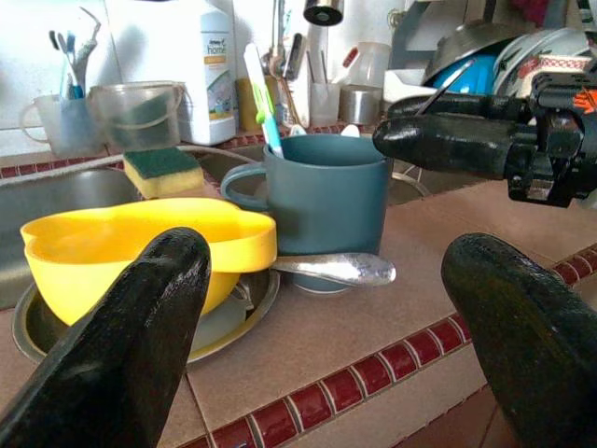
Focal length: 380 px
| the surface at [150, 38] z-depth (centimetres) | 57.2 |
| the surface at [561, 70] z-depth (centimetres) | 50.9 |
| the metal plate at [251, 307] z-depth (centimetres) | 22.5 |
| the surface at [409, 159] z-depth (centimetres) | 19.6 |
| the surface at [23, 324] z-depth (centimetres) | 19.3 |
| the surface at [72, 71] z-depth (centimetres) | 47.7 |
